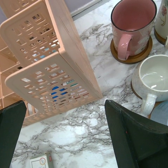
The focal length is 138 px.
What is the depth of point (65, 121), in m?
0.40
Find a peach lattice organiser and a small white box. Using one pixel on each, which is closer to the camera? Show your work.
Peach lattice organiser: at (49, 59), depth ≈ 14.3 cm
Small white box: at (40, 161), depth ≈ 36.0 cm
Comparison: 14.3 < 36.0
Closer: peach lattice organiser
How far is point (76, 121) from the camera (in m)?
0.39
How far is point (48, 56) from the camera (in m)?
0.14
